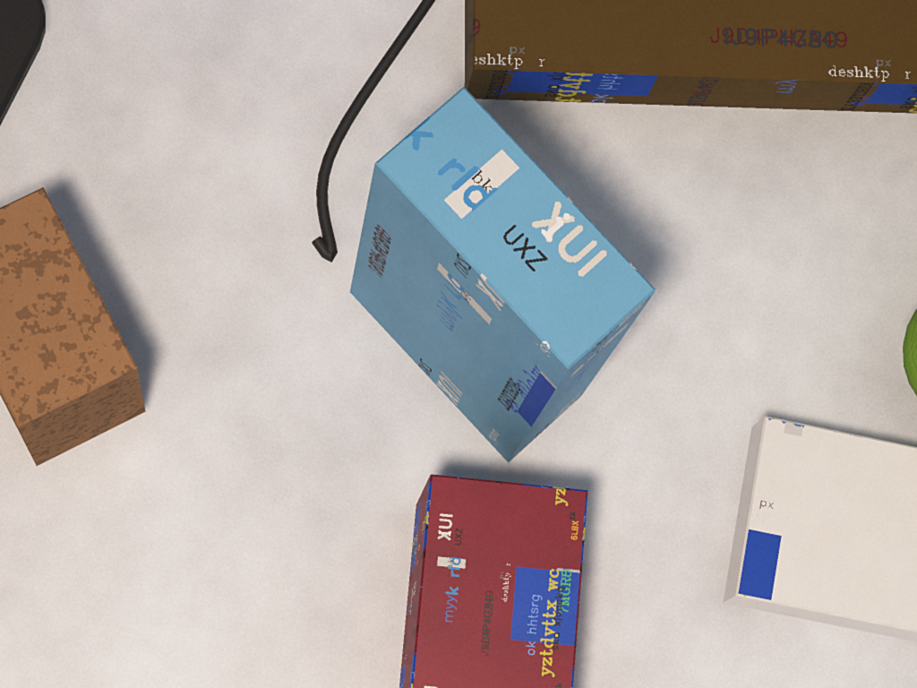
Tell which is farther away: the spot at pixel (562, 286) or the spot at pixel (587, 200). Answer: The spot at pixel (587, 200)
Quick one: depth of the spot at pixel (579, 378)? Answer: ~34.3 inches
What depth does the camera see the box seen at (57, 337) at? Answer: ~34.3 inches
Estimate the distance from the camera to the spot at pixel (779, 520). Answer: ~37.1 inches
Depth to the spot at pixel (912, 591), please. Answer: ~37.0 inches
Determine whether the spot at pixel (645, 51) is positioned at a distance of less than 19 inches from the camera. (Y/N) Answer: N
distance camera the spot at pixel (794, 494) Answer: ~37.2 inches
